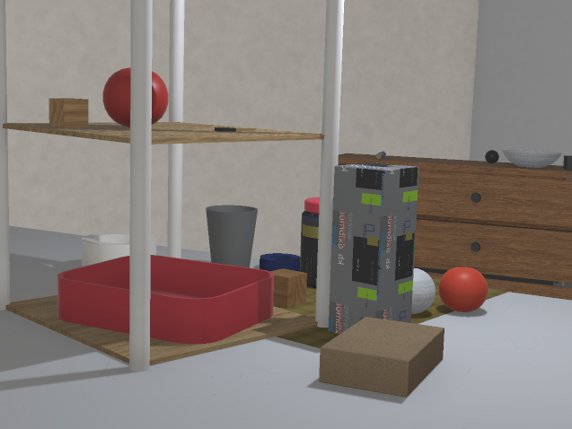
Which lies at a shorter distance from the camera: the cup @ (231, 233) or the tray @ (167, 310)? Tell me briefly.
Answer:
It looks like the tray is nearer.
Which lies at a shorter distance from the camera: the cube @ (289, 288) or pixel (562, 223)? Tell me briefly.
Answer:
It looks like the cube @ (289, 288) is nearer.
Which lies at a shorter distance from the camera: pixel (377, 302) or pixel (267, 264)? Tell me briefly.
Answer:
It looks like pixel (377, 302) is nearer.
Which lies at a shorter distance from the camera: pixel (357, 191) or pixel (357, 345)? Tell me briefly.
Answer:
It looks like pixel (357, 345) is nearer.
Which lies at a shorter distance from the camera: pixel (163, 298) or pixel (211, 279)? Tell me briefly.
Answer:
It looks like pixel (163, 298) is nearer.
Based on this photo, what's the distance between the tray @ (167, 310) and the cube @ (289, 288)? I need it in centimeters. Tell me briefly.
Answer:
I get 22.1 centimeters.
